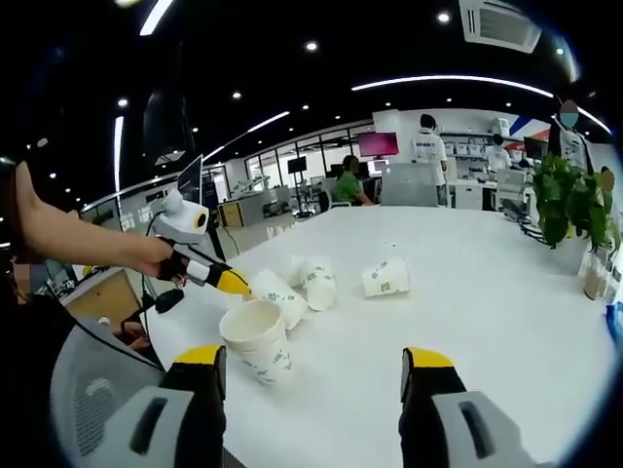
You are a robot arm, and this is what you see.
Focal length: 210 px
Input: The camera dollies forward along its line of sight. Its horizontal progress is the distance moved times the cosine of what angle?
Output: 16°
